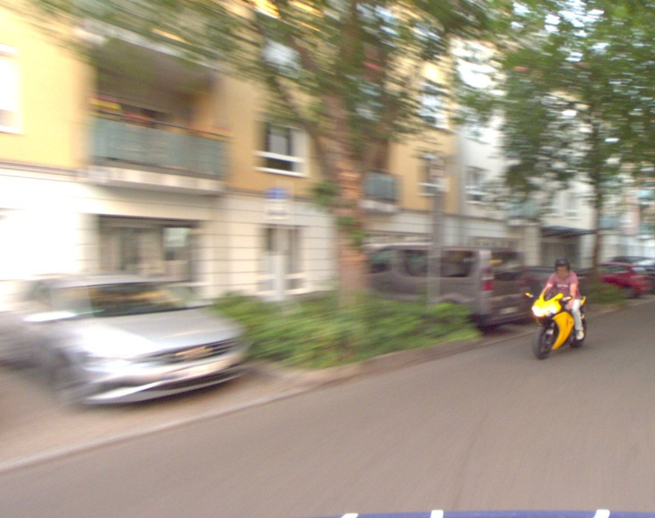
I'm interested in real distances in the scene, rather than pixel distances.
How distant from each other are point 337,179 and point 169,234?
26.7 ft

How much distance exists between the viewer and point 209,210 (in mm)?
13142

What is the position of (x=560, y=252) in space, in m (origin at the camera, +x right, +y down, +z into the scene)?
(15.36, -0.48, 29.60)

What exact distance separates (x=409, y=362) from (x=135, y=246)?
11231 mm

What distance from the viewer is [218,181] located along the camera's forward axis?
1225 centimetres

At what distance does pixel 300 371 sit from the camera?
676cm

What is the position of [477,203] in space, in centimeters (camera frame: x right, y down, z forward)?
(646, -237, 1986)

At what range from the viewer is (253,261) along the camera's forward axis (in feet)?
45.3

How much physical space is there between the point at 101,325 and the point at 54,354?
1448 mm

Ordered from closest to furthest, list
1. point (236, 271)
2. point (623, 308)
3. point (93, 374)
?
point (93, 374)
point (236, 271)
point (623, 308)

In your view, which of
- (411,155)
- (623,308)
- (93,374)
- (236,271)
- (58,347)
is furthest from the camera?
(411,155)

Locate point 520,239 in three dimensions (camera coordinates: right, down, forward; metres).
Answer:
(9.76, -0.98, 23.10)

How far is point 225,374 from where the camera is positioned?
6.40 meters

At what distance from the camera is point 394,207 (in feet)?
55.4

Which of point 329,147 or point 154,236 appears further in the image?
point 154,236

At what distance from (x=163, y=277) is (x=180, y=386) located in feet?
31.9

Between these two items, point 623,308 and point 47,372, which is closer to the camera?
point 47,372

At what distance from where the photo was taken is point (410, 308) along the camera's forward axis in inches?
406

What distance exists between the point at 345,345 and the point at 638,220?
3977 centimetres

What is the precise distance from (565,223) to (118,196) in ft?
77.6

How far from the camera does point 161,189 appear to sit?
1151 cm

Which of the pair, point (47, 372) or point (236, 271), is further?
point (236, 271)

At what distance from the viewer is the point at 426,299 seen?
9.49m
